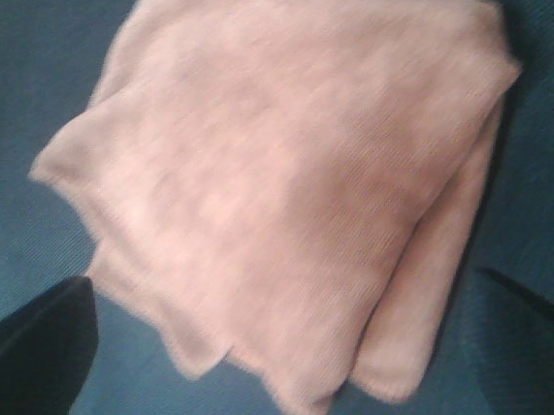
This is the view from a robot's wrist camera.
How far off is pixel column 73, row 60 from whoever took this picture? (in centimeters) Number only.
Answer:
25.5
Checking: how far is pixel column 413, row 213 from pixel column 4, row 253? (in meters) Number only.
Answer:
0.250
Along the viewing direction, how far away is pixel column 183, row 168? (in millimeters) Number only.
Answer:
222
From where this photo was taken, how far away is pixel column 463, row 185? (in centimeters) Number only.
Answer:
17.4
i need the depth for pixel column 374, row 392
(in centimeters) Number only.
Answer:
20.0
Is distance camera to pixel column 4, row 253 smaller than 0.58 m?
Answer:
yes
